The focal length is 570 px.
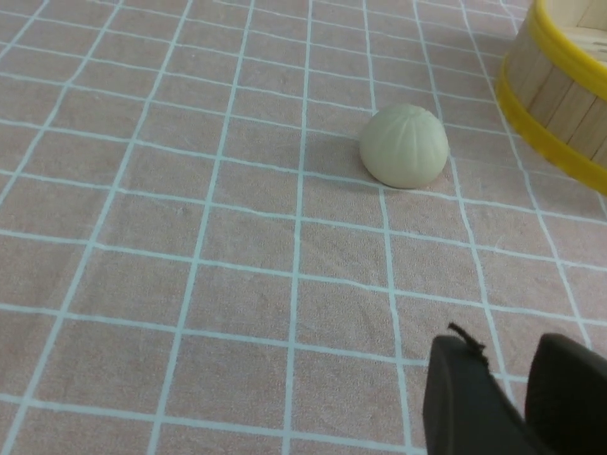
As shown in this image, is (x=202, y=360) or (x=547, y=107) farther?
(x=547, y=107)

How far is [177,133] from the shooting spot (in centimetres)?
33.3

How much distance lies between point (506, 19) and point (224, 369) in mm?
471

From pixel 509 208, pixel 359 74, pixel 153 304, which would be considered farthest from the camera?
pixel 359 74

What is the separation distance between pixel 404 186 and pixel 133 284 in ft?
0.545

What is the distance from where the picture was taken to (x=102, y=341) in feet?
0.747

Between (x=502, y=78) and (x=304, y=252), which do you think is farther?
(x=502, y=78)

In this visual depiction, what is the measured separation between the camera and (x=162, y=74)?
0.374 meters

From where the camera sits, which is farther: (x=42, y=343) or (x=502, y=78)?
(x=502, y=78)

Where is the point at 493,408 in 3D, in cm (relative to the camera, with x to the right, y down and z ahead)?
(3.0, 2.8, 9.0)

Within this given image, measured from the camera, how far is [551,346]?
4.32 inches

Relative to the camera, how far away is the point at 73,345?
0.734 feet

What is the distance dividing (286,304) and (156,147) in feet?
0.412

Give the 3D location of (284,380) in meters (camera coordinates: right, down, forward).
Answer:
(-0.008, 0.062, 0.232)

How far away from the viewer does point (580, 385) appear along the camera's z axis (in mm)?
98

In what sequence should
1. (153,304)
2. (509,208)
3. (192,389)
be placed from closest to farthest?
(192,389)
(153,304)
(509,208)

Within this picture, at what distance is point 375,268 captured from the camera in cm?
28.7

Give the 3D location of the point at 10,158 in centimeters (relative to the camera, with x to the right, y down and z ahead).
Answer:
(-15.1, -3.6, 29.1)

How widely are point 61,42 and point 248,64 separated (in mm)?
126

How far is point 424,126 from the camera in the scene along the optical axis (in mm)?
322

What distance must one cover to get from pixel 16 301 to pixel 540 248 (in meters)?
0.266

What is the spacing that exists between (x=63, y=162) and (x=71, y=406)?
5.52 inches

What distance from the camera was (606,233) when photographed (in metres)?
0.344
